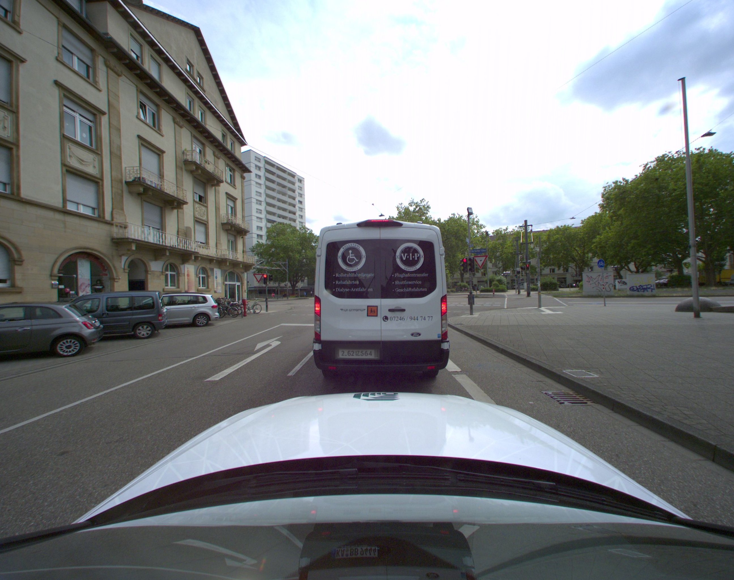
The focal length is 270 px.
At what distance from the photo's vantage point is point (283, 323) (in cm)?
1392

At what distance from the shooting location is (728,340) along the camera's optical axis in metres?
5.73

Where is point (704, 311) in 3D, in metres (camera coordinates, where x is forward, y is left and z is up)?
(10.58, -12.80, -0.89)

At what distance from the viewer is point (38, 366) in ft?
22.3

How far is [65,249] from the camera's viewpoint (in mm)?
12984

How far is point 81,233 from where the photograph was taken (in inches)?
540

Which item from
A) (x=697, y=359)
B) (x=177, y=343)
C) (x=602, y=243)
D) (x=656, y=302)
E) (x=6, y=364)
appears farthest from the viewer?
(x=602, y=243)

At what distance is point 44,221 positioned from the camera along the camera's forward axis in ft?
40.1

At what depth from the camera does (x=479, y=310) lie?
1797 cm

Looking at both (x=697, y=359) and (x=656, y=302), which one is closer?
(x=697, y=359)

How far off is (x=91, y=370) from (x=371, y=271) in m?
7.17

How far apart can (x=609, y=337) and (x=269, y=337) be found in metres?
9.81

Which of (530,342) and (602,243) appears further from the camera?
(602,243)

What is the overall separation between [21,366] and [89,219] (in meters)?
10.9

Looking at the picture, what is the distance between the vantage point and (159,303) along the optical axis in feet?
34.8

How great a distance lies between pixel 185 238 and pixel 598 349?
25.2 metres

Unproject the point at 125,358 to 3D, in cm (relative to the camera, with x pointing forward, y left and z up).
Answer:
(749, 674, -188)

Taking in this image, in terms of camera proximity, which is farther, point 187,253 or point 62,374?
point 187,253

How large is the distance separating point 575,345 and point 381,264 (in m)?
5.17

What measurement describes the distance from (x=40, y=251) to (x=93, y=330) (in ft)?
26.6

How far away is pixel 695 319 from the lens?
8430 millimetres

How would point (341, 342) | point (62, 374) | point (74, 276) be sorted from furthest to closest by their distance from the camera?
point (74, 276)
point (62, 374)
point (341, 342)

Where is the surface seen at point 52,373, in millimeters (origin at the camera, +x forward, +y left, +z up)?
(6233, 7258, -1895)
